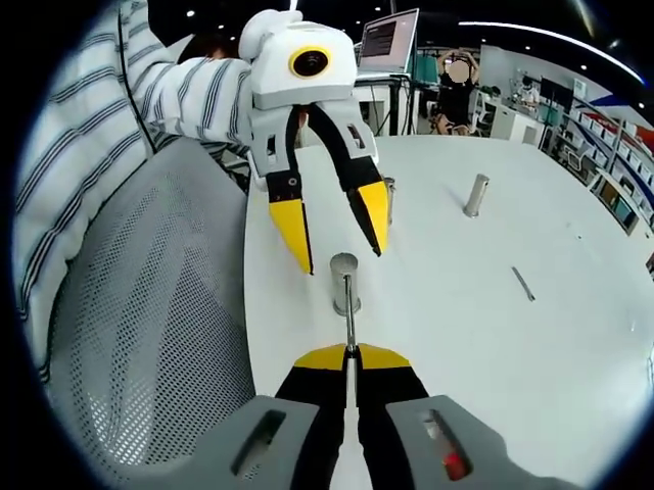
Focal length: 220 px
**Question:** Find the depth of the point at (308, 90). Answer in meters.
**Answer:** 0.12m

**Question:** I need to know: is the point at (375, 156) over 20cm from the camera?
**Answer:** no

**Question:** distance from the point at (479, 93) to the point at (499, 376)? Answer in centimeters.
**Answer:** 397cm

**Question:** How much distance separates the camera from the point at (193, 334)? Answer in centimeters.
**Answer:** 16cm

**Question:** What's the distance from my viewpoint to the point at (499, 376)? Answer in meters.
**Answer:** 0.13m

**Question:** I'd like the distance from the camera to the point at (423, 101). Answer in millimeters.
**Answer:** 1997mm

